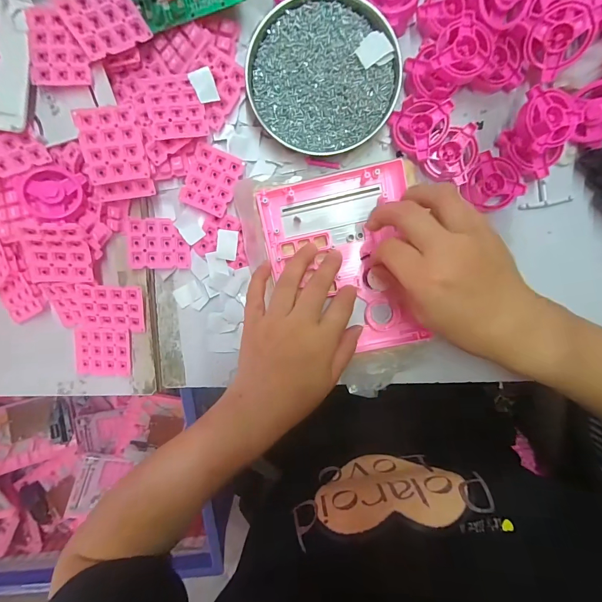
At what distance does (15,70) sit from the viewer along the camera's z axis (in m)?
0.273

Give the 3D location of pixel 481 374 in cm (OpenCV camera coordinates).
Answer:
(18.0, 7.4, 34.0)

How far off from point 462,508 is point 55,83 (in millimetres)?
452

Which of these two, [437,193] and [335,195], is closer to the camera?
[437,193]

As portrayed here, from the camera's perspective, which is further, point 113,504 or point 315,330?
point 113,504

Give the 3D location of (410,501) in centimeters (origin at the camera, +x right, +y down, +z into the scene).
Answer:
(7.2, 13.4, 22.3)

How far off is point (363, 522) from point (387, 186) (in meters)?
0.263

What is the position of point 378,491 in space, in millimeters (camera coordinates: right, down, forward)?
(54, 134, 235)

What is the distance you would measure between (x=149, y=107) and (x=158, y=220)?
0.100 metres

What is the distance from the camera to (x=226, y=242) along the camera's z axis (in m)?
0.326

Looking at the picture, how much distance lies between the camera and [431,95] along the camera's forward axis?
30.5 centimetres

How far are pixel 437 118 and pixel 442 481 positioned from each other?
0.304 meters

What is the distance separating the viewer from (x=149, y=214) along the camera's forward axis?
33.7 centimetres

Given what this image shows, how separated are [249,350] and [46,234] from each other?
20.0cm

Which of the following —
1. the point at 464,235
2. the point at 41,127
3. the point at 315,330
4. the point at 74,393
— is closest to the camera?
the point at 464,235

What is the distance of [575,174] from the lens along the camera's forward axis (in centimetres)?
33.4

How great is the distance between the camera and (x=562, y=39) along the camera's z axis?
0.290m

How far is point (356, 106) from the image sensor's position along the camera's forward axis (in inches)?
12.05

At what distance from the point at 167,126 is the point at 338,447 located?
52.2 centimetres

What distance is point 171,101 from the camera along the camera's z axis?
0.963 ft

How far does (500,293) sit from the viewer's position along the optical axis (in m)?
0.223

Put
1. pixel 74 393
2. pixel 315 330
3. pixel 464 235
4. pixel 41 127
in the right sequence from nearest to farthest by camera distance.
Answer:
1. pixel 464 235
2. pixel 315 330
3. pixel 41 127
4. pixel 74 393

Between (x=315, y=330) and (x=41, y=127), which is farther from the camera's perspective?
(x=41, y=127)
